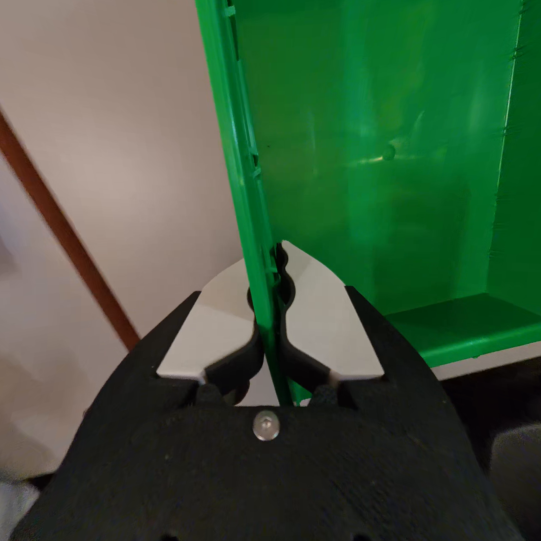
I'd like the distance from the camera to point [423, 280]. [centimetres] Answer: about 21cm
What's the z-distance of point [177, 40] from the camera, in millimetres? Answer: about 148mm
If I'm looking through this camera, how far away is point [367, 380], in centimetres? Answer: about 6cm
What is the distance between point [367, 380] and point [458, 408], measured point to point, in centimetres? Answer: about 31cm
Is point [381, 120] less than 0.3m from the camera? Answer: yes
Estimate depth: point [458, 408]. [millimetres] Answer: about 266mm
